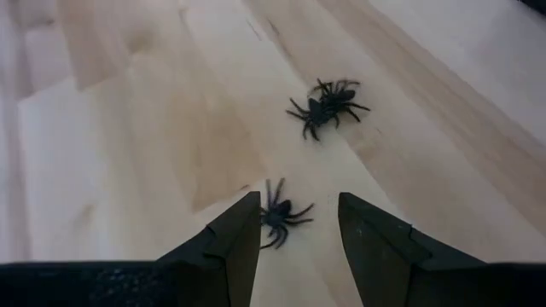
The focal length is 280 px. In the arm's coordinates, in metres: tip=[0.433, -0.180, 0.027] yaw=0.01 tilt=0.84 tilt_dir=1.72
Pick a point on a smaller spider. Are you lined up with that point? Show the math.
Smaller spider: pixel (282, 212)
Going straight down, the gripper lands at: (304, 220)
Gap right in the picture ≈ -0.010 m
Gap up in the picture ≈ 0.004 m
Picture right, in the arm's axes = (cos(yaw), sin(yaw)) = (cos(0.01), sin(0.01)) = (1.000, 0.010)
Picture up, in the arm's axes = (-sin(yaw), cos(yaw)) = (-0.010, 1.000)
Move = gap right × picture right + gap up × picture up = -0.010 × (1.000, 0.010) + 0.004 × (-0.010, 1.000) = (-0.010, 0.004) m
Goal = tip + move = (0.433, -0.180) + (-0.010, 0.004) = (0.423, -0.176) m
Distance to move = √((-0.010)² + 0.004²) = 0.011 m
Lined up (within 0.02 m)? 0.011 < 0.02, so yes
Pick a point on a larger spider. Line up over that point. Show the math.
Larger spider: pixel (328, 104)
Going straight down, the gripper lands at: (304, 220)
Gap right in the picture ≈ 0.017 m
Gap up in the picture ≈ 0.063 m
Picture right, in the arm's axes = (cos(yaw), sin(yaw)) = (cos(0.01), sin(0.01)) = (1.000, 0.010)
Picture up, in the arm's axes = (-sin(yaw), cos(yaw)) = (-0.010, 1.000)
Move = gap right × picture right + gap up × picture up = 0.017 × (1.000, 0.010) + 0.063 × (-0.010, 1.000) = (0.016, 0.063) m
Goal = tip + move = (0.433, -0.180) + (0.016, 0.063) = (0.449, -0.117) m
Distance to move = √(0.016² + 0.063²) = 0.065 m
Lined up before the move (within 0.02 m)? 0.065 ≥ 0.02, so no
